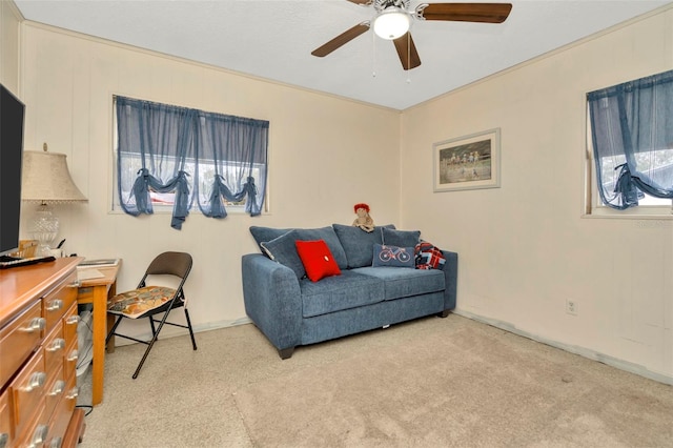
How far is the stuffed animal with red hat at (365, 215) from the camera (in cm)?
372.1
